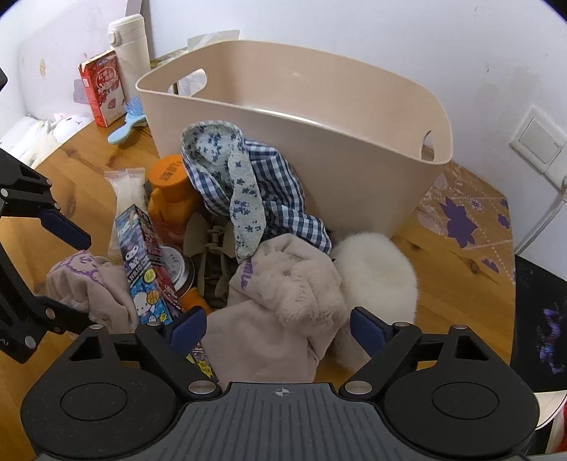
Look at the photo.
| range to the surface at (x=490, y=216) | 28.9 cm |
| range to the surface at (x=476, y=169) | 33.4 cm |
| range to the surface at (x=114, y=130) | 32.6 cm |
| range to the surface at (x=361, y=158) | 15.0 cm |
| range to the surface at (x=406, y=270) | 16.2 cm |
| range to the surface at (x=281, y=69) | 28.9 cm |
